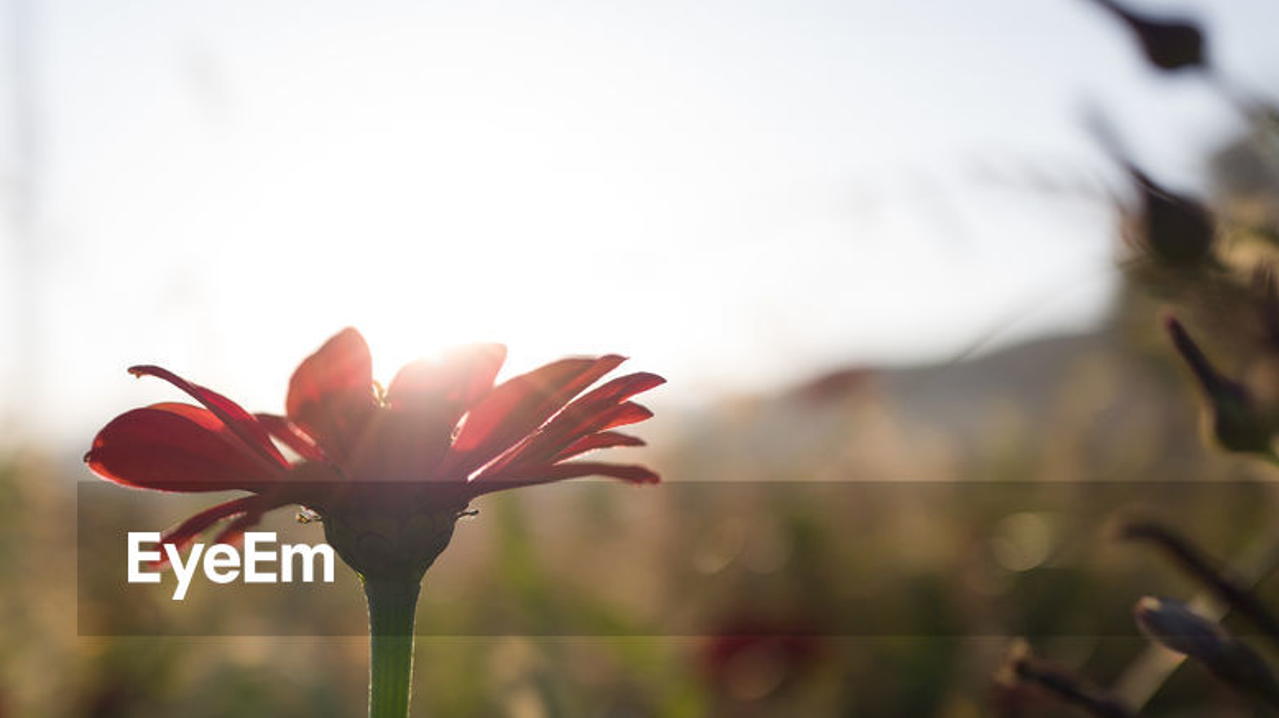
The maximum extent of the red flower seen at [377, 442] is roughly 2in.
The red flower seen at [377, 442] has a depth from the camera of 7in.
